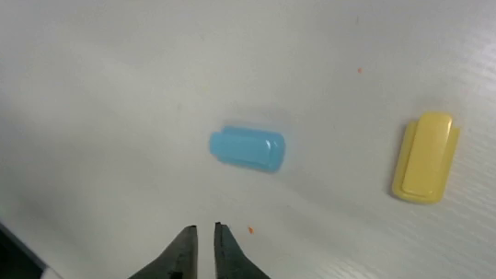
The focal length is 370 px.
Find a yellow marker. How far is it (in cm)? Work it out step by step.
Pixel: (431, 137)
Opposite edges: (414, 201), (437, 112)
Size in pixels = sqrt((437 - 414)^2 + (201 - 112)^2) = 92 px
Actual size: about 4.5 cm
Distance = focal length * actual size / size in pixels = 370 * 4.5 / 92 = 18.1 cm
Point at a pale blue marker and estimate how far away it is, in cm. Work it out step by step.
Pixel: (245, 146)
Opposite edges: (210, 139), (284, 154)
Size in pixels = sqrt((284 - 210)^2 + (154 - 139)^2) = 76 px
Actual size: about 4.8 cm
Distance = focal length * actual size / size in pixels = 370 * 4.8 / 76 = 23.4 cm
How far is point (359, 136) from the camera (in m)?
0.206
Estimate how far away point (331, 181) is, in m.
0.215
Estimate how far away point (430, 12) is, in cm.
18.5
